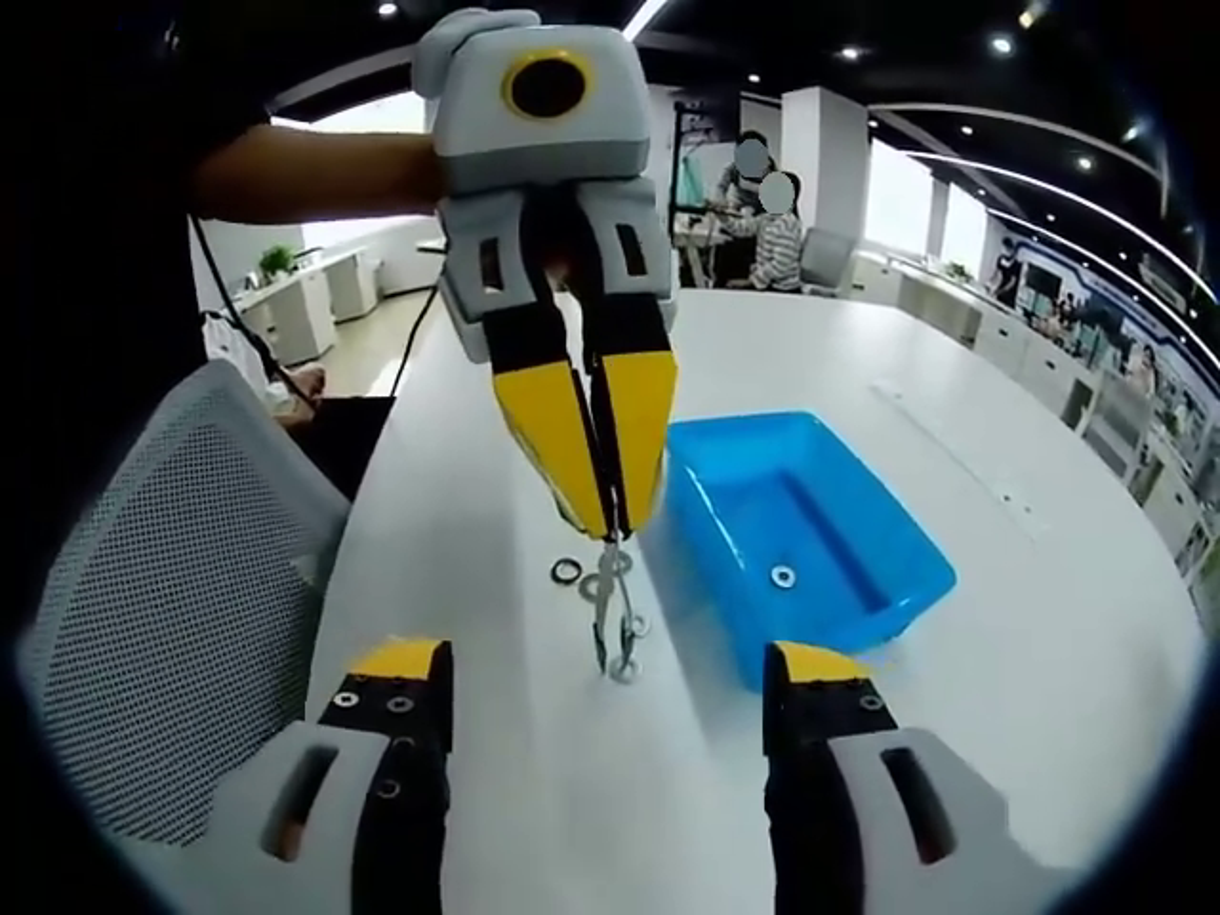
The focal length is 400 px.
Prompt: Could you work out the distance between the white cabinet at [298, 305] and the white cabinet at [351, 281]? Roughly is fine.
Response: About 91 cm.

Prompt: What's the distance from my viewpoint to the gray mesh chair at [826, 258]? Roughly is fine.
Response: About 184 cm.

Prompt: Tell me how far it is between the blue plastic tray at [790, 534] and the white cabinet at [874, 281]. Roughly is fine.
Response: About 335 cm.

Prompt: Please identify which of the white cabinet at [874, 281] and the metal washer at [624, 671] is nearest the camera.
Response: The metal washer.

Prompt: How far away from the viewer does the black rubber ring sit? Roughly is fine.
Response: About 23 cm.

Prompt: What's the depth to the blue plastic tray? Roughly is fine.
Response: About 25 cm.

